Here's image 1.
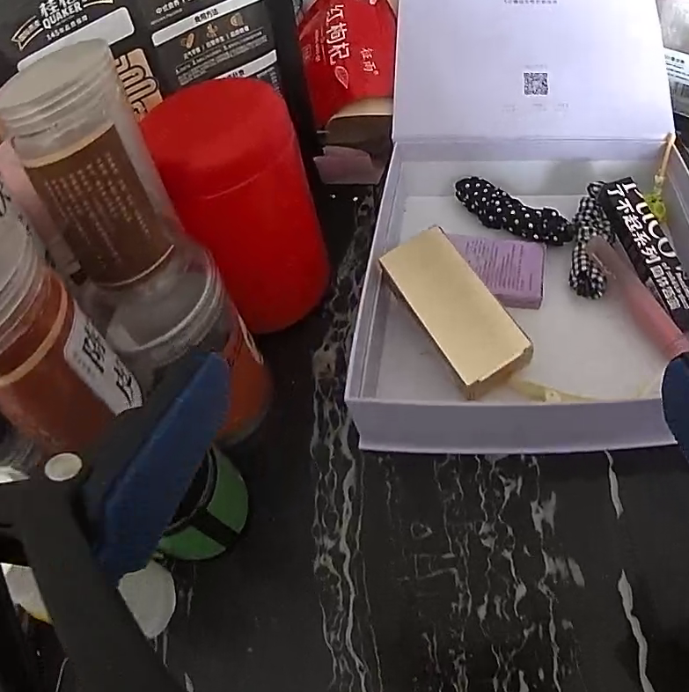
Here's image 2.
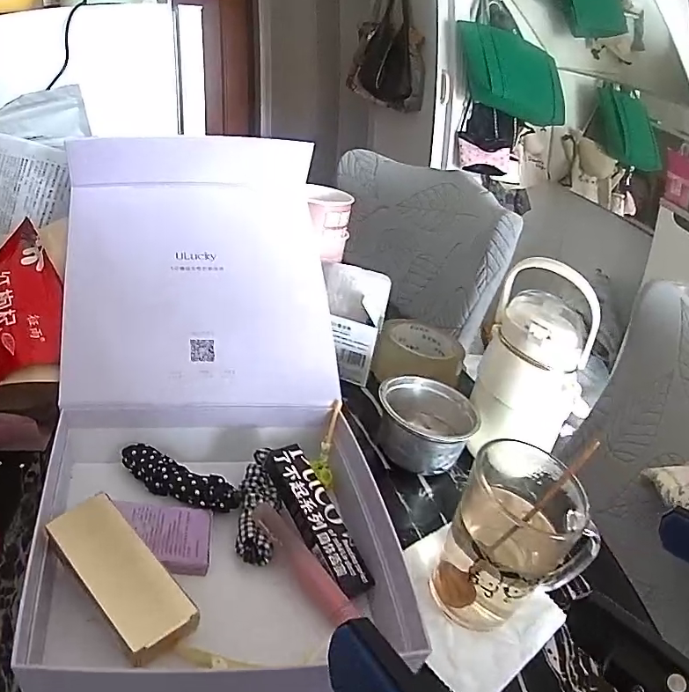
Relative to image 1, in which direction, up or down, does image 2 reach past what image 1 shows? Up.
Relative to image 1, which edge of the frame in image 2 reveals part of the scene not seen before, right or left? Right.
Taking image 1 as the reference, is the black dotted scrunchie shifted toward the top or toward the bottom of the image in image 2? Toward the bottom.
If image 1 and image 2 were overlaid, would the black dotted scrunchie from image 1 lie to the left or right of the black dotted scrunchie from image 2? Right.
